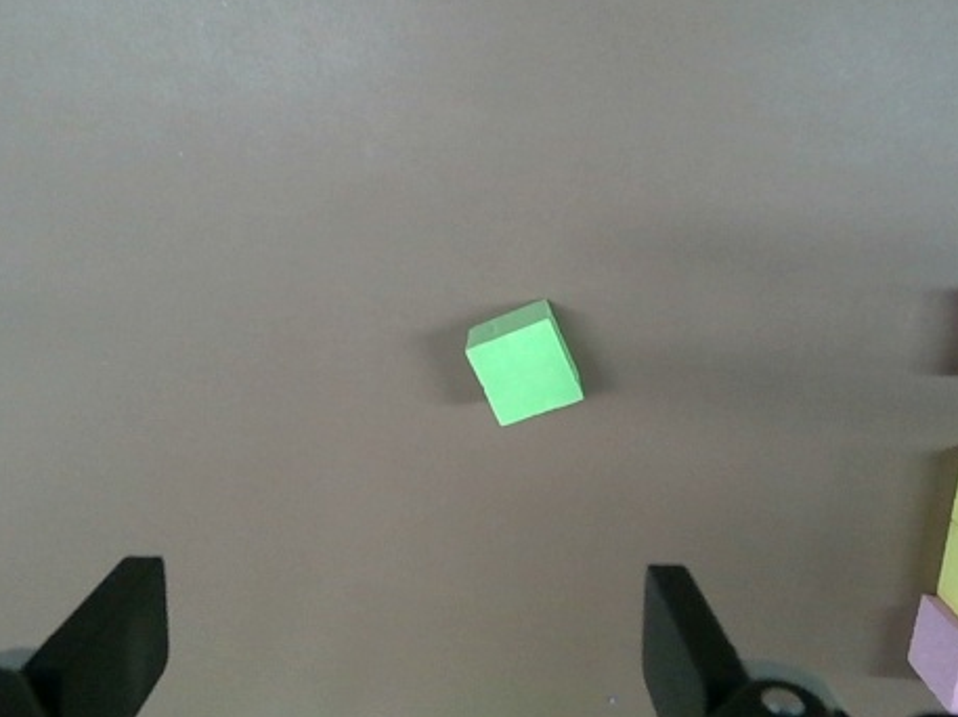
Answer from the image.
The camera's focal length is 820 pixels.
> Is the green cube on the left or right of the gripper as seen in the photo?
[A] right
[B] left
[A]
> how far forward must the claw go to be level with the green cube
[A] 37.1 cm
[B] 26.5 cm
[A]
